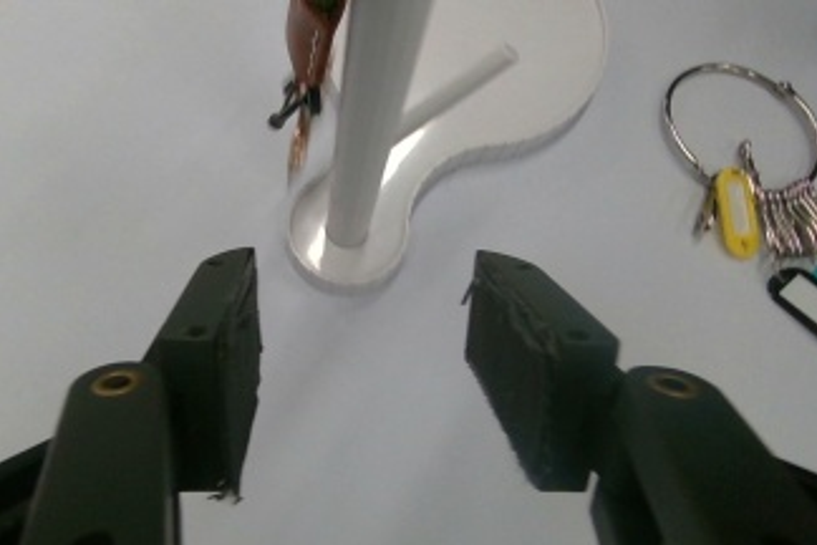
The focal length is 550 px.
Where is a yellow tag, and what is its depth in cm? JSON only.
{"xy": [737, 200], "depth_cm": 28.1}
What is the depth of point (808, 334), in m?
0.273
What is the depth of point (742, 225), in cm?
27.9
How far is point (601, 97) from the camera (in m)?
0.305
